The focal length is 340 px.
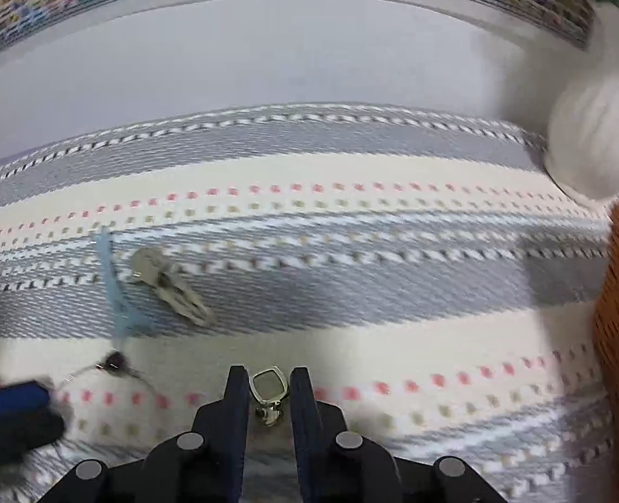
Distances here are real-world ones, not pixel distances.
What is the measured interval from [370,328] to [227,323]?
0.206ft

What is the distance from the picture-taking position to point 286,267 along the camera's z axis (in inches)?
6.42

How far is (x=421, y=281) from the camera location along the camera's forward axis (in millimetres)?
160

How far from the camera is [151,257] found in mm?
155

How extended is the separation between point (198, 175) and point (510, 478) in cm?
23.6

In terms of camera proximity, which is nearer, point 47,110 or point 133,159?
point 133,159

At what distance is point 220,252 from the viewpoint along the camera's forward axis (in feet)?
0.550

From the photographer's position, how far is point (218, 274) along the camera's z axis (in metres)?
0.159

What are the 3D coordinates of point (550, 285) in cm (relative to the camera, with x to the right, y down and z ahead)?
(14.6, 1.5, 16.3)

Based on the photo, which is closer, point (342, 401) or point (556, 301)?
point (342, 401)

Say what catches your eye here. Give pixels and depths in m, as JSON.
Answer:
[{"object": "small pendant", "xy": [269, 393], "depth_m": 0.113}]

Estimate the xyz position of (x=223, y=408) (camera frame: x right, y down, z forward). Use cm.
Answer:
(-2.4, 4.5, 8.7)

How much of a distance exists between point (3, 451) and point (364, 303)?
0.166 metres

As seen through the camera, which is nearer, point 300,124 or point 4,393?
point 4,393

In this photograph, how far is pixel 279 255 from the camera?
0.549 feet

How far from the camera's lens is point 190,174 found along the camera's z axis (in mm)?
203

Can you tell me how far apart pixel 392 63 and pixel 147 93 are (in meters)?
0.217

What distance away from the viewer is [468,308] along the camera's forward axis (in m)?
0.151
